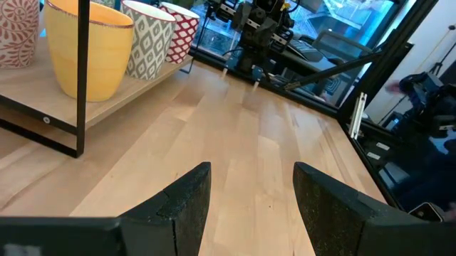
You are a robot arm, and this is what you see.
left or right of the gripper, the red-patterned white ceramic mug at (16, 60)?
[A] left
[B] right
[A]
